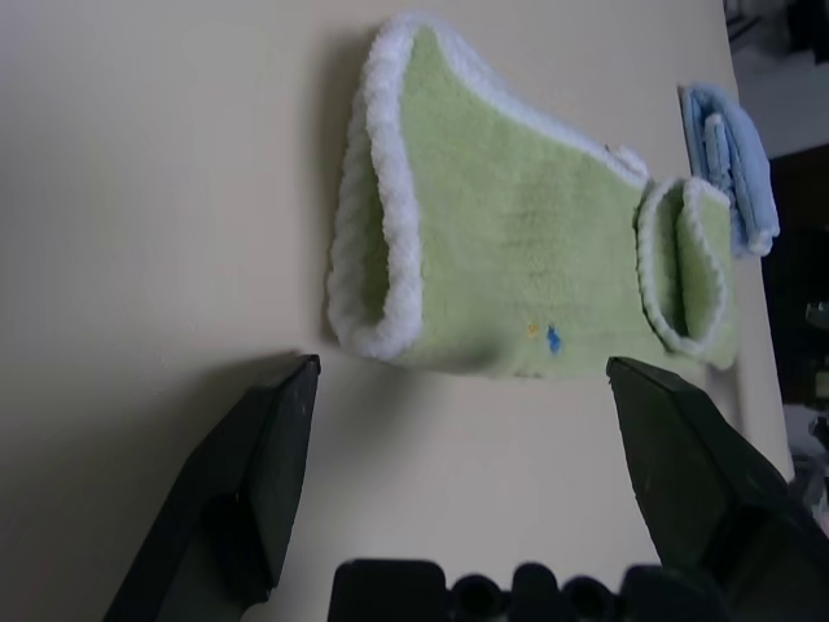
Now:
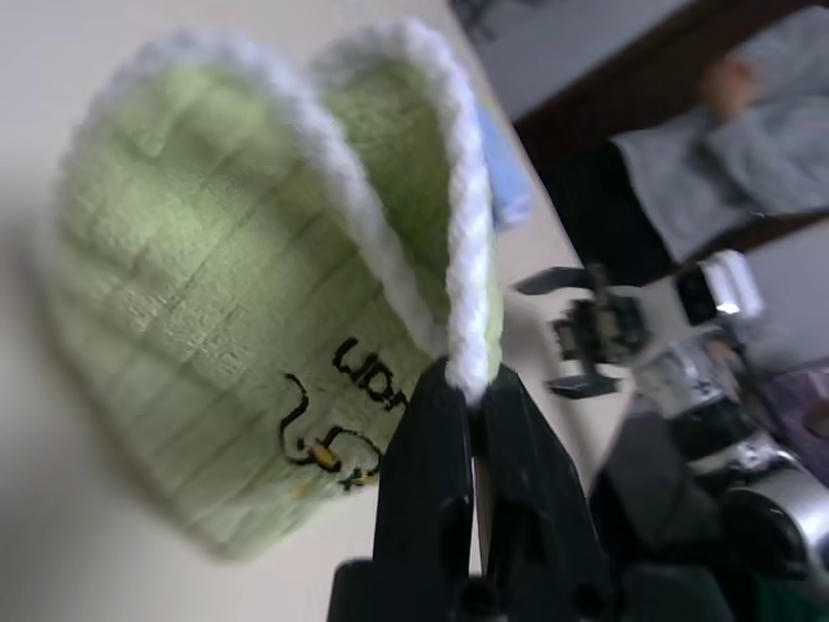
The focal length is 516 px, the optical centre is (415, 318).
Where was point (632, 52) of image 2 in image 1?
out of view
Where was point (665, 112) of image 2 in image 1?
out of view
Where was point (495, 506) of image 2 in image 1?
on the gripper
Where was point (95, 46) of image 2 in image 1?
out of view
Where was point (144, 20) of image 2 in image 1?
out of view
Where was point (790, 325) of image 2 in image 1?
out of view
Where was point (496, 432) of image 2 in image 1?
on the gripper
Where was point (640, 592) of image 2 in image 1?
on the gripper
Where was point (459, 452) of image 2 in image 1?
on the gripper
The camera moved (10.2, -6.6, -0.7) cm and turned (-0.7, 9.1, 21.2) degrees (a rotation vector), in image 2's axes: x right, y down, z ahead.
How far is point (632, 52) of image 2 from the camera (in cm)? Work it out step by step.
Same point in image 1: out of view, so can't triangulate
Estimated depth: about 166.4 cm
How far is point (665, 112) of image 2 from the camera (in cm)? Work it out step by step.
Same point in image 1: out of view, so can't triangulate
Estimated depth: about 163.5 cm
